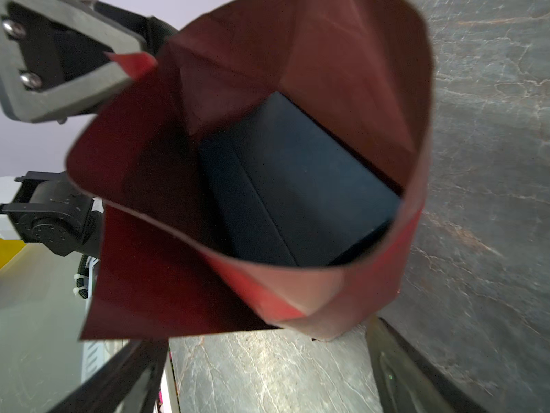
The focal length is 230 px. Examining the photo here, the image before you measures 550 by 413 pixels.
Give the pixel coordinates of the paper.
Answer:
(154,279)

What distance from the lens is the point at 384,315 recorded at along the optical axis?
0.193 m

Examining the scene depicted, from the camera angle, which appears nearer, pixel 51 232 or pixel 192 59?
pixel 192 59

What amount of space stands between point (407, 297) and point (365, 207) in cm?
12.5

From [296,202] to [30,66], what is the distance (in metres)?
0.153

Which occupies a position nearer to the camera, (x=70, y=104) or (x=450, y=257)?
(x=70, y=104)

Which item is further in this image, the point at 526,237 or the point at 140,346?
the point at 526,237

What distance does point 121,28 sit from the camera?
0.352 ft

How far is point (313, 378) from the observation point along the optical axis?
194 mm

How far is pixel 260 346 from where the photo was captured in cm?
22.4

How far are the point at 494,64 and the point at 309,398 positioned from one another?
358 millimetres

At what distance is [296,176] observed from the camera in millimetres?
131

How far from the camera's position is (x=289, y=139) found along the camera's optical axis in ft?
0.477

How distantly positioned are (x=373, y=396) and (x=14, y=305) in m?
0.677

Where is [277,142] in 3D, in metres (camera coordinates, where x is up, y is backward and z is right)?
(0.039, -0.148, 0.002)

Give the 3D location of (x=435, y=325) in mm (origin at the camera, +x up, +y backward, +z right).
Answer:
(-82, -177, 118)

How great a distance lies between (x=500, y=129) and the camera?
219 millimetres

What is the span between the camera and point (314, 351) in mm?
202
